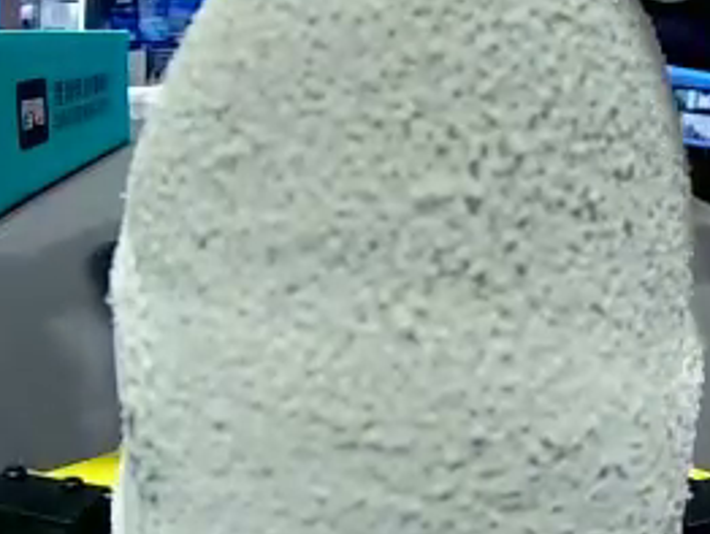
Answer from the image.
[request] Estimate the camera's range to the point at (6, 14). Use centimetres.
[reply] about 443.0cm
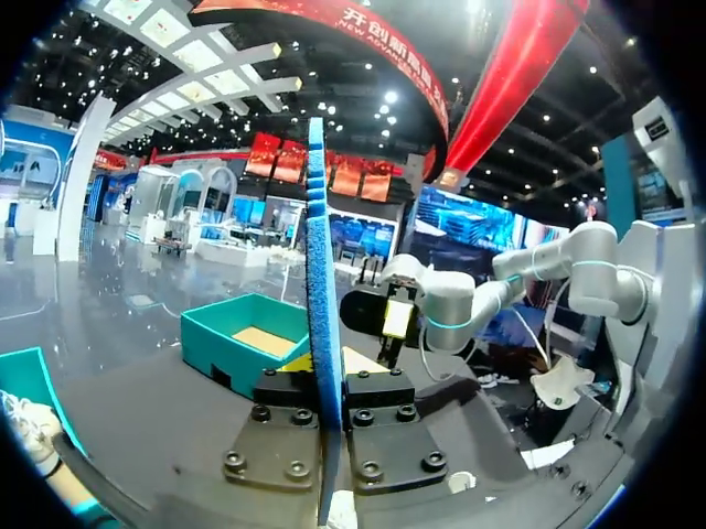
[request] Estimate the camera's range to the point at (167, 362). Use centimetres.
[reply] about 43.5cm
